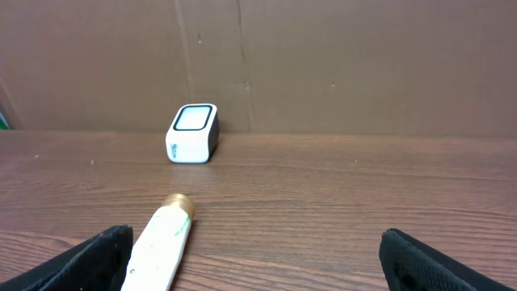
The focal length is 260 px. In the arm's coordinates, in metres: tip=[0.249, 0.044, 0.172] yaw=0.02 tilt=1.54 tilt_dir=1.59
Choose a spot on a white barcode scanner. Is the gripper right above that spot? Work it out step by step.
White barcode scanner: at (192, 133)
Spot straight below the gripper: below the image
Error right in the image ≈ -0.139 m
Error up in the image ≈ 0.408 m
Image right, in the arm's axes = (cos(yaw), sin(yaw)) = (cos(0.02), sin(0.02)) = (1.000, 0.020)
Image up, in the arm's axes = (-sin(yaw), cos(yaw)) = (-0.020, 1.000)
Move = error right × image right + error up × image up = -0.139 × (1.000, 0.020) + 0.408 × (-0.020, 1.000) = (-0.147, 0.405) m
New position = tip + move = (0.249, 0.044) + (-0.147, 0.405) = (0.102, 0.449) m
Length of the move = √((-0.147)² + 0.405²) = 0.431 m
Lined up (within 0.02 m)? 0.431 ≥ 0.02, so no
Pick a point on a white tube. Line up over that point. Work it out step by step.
White tube: at (157, 251)
Spot straight below the gripper: below the image
Error right in the image ≈ -0.122 m
Error up in the image ≈ 0.136 m
Image right, in the arm's axes = (cos(yaw), sin(yaw)) = (cos(0.02), sin(0.02)) = (1.000, 0.020)
Image up, in the arm's axes = (-sin(yaw), cos(yaw)) = (-0.020, 1.000)
Move = error right × image right + error up × image up = -0.122 × (1.000, 0.020) + 0.136 × (-0.020, 1.000) = (-0.125, 0.134) m
New position = tip + move = (0.249, 0.044) + (-0.125, 0.134) = (0.124, 0.178) m
Length of the move = √((-0.125)² + 0.134²) = 0.183 m
Lined up before moving (within 0.02 m)? 0.183 ≥ 0.02, so no
